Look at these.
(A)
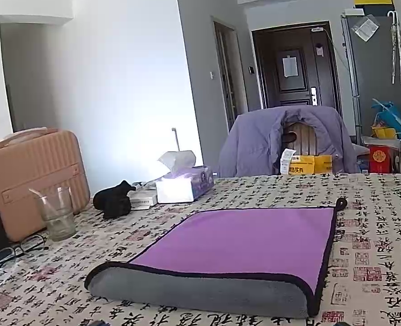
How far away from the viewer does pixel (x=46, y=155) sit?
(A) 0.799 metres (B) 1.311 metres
A
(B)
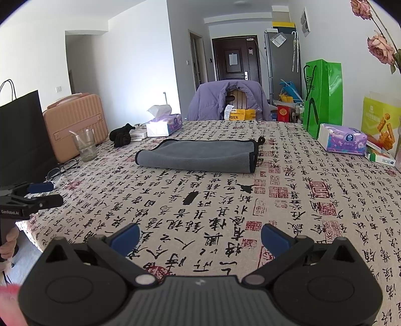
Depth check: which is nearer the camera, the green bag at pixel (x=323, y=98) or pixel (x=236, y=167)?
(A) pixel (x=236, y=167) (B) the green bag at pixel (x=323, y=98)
A
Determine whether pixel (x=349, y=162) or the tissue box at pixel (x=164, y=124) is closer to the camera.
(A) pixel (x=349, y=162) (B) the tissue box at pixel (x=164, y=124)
A
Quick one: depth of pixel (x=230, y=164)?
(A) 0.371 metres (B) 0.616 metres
A
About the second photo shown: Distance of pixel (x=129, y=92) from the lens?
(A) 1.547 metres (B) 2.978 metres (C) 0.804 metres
B
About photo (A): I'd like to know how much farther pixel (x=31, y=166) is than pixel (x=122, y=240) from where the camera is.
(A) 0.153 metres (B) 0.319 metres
A
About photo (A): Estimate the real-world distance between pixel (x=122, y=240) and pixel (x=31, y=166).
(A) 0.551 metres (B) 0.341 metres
B
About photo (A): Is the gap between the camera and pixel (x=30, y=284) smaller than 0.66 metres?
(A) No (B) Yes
B
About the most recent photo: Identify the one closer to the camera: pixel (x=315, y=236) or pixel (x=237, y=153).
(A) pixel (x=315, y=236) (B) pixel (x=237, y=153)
A
